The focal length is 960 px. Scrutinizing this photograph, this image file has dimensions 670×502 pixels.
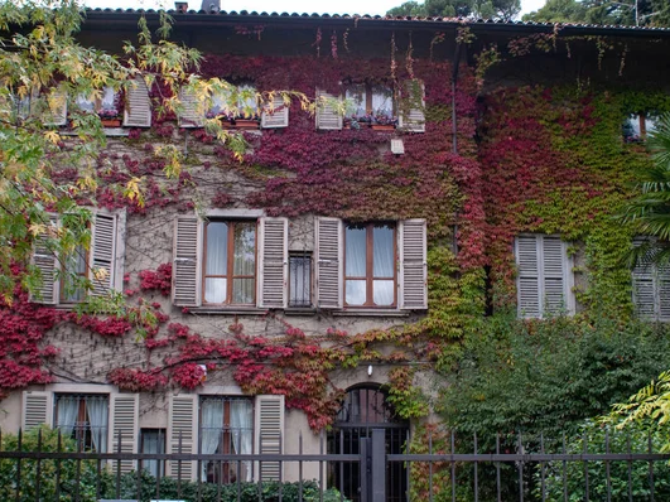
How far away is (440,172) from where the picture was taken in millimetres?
16773

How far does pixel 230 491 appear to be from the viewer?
580 inches

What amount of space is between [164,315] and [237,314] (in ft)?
3.98

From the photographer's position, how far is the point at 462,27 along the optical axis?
16.6 meters

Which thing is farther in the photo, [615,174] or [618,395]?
[615,174]

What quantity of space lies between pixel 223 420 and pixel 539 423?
525 cm

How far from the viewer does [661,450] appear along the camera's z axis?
648 cm

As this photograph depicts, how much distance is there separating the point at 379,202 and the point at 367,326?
2150 mm

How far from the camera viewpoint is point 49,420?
613 inches

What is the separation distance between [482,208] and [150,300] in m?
5.97

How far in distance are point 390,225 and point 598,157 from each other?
13.5ft

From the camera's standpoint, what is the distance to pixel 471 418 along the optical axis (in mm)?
14512

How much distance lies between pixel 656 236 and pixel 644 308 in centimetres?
133

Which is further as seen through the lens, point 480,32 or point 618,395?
point 480,32

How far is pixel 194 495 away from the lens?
15102mm

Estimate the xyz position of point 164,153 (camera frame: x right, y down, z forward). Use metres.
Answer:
(-1.68, -0.97, 9.49)

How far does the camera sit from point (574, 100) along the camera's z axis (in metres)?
17.9

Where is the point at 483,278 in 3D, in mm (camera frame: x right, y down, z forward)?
(2573, 469, 16513)

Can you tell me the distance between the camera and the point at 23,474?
11.4 meters

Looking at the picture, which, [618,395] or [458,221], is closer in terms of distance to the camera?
[618,395]

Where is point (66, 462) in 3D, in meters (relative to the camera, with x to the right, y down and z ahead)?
(-3.50, 2.75, 12.51)
